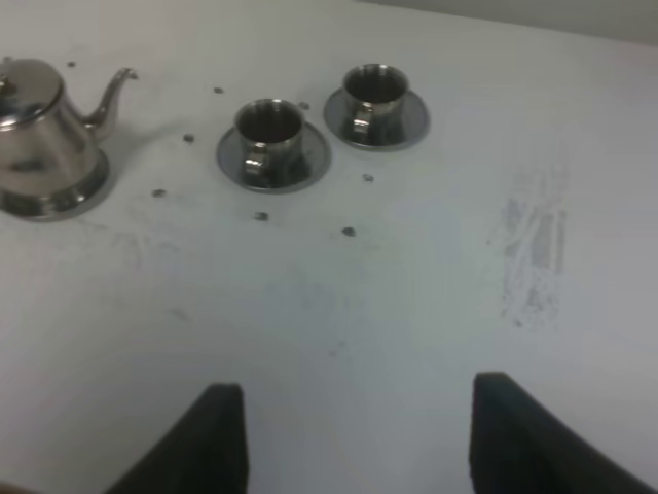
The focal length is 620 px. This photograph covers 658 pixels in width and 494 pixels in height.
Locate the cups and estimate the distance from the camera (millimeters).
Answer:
(269, 126), 516 millimeters

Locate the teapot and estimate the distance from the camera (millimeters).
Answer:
(41, 135), 430 millimeters

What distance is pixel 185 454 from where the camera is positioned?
9.0 cm

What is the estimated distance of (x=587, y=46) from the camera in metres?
0.644

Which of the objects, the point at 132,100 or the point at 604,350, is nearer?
the point at 604,350

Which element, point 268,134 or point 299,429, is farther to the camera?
point 268,134

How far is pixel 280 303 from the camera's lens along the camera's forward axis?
431mm

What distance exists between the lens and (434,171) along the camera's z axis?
20.49 inches

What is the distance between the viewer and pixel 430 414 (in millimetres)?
378

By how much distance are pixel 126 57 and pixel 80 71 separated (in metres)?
0.047

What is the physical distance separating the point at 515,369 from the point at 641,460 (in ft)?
0.276

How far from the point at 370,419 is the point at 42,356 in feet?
0.702

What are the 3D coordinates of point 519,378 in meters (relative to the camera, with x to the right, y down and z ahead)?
(0.122, 0.080, 0.394)

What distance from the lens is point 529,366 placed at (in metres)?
0.399

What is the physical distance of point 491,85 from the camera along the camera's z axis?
1.970 feet

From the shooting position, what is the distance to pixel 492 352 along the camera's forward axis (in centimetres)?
40.6

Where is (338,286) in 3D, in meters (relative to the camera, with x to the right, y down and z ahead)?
(0.009, 0.025, 0.440)

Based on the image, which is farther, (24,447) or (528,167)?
(528,167)

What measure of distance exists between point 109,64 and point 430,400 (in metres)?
0.458
